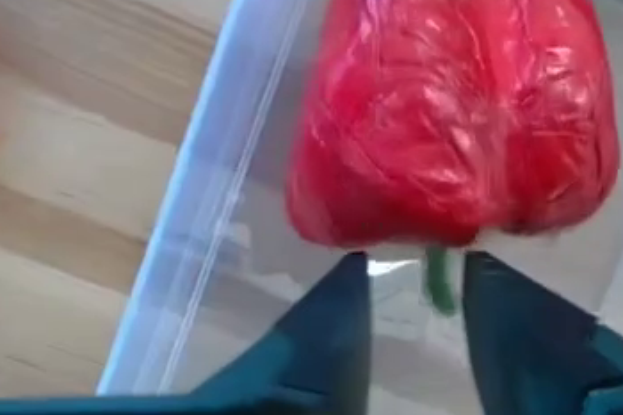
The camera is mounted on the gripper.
Operator: How far laterally do the gripper fingers have to travel to be aligned with the glossy red pepper at <454, 81>? Use cm. Use a full sentence.
Robot: The sideways correction needed to align the end effector with the glossy red pepper at <454, 81> is 0.3 cm to the right.
Operator: What's the range from the camera to the glossy red pepper at <454, 81>? Use cm. Use a full sentence.
Robot: The estimated depth of the glossy red pepper at <454, 81> from the camera is 9.5 cm.
Operator: To center the gripper's aim on the glossy red pepper at <454, 81>, which vertical direction in the camera picture? Use a full sentence.
Robot: To point straight at the glossy red pepper at <454, 81>, the robot's hand shifts in its camera picture up.
